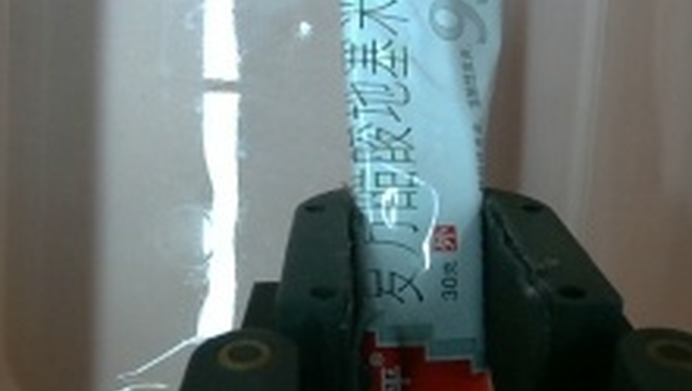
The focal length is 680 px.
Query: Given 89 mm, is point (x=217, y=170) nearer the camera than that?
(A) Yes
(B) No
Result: (B)
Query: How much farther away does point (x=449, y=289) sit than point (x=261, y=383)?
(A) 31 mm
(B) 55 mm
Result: (A)
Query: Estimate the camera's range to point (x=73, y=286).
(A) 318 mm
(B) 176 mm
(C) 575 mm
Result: (B)
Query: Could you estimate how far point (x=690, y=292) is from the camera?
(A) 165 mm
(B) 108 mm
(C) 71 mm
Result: (A)
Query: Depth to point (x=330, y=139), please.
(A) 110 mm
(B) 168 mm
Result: (B)
